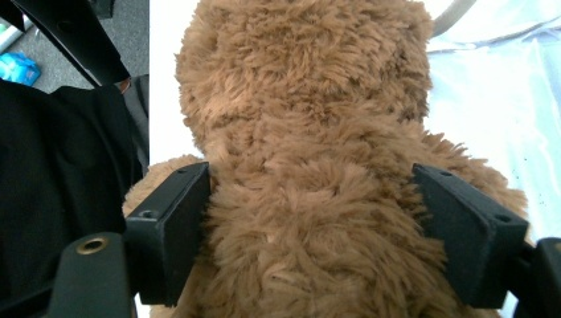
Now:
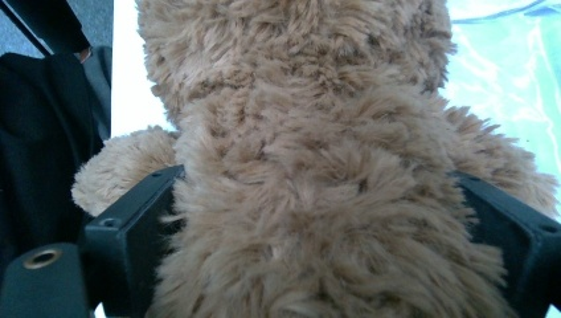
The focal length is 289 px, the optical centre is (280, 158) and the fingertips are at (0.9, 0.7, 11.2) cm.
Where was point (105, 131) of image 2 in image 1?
[143, 156]
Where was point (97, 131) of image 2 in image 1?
[136, 155]
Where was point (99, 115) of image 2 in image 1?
[137, 140]
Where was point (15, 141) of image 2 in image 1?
[73, 168]
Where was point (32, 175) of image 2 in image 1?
[87, 196]
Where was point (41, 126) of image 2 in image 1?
[92, 154]
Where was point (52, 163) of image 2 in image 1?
[102, 185]
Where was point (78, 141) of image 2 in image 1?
[121, 165]
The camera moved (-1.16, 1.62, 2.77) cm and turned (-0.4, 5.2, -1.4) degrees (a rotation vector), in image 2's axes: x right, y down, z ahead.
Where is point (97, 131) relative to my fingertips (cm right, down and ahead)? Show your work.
Match in image 1: (136, 155)
Lens distortion: small
Corrected for the turn = (136, 155) rotated by (0.4, -5.2, 1.4) degrees = (102, 149)
Parallax in y = 149 - 131 = 18 px
Pixels from centre = 149 - 158 = -9 px
Depth = (focal length * move down - pixels from centre * move ahead) / parallax = (289 * 1.62 - (-9) * 2.77) / 18 = (468.18 - (-24.93)) / 18 = 493.11 / 18 = 27.4 cm
Right of the camera: about -17.5 cm
Down from the camera: about -2.6 cm
Offset = (right, down, depth) - fingertips = (-17.5, -2.6, 27.4) - (0.9, 0.7, 11.2) = (-18.4, -3.3, 16.2) cm
Between the fingers? no
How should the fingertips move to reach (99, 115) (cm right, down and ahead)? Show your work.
Match in image 1: (137, 140)
Lens distortion: small
Corrected for the turn = (137, 140) rotated by (0.4, -5.2, 1.4) degrees = (103, 133)
Parallax in y = 133 - 115 = 18 px
Pixels from centre = 133 - 158 = -25 px
Depth = (focal length * move down - pixels from centre * move ahead) / parallax = (289 * 1.62 - (-25) * 2.77) / 18 = (468.18 - (-69.25)) / 18 = 537.43 / 18 = 29.9 cm
Right of the camera: about -18.9 cm
Down from the camera: about -4.5 cm
Offset = (right, down, depth) - fingertips = (-18.9, -4.5, 29.9) - (0.9, 0.7, 11.2) = (-19.8, -5.2, 18.7) cm
Between the fingers? no
